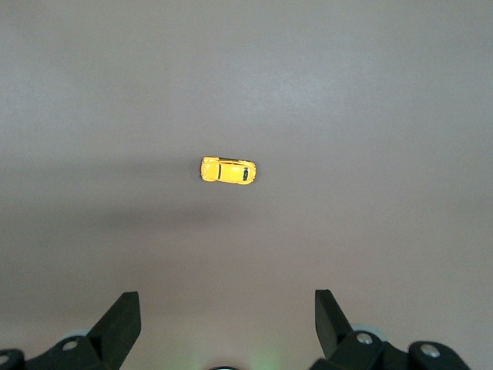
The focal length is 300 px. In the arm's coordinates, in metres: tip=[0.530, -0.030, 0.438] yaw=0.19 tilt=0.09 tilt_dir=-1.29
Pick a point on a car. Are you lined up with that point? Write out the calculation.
Car: at (225, 169)
Where the gripper would land: (238, 173)
Gap right in the picture: about -0.025 m
Gap up in the picture: about 0.007 m
Picture right, in the arm's axes = (cos(yaw), sin(yaw)) = (cos(0.19), sin(0.19)) = (0.982, 0.189)
Picture up, in the arm's axes = (-sin(yaw), cos(yaw)) = (-0.189, 0.982)
Move = gap right * picture right + gap up * picture up = -0.025 * (0.982, 0.189) + 0.007 * (-0.189, 0.982) = (-0.026, 0.002) m
Goal = tip + move = (0.530, -0.030) + (-0.026, 0.002) = (0.504, -0.028) m
Length of the move = sqrt((-0.026)^2 + 0.002^2) = 0.026 m
Lined up (within 0.02 m)? 0.026 >= 0.02, so no
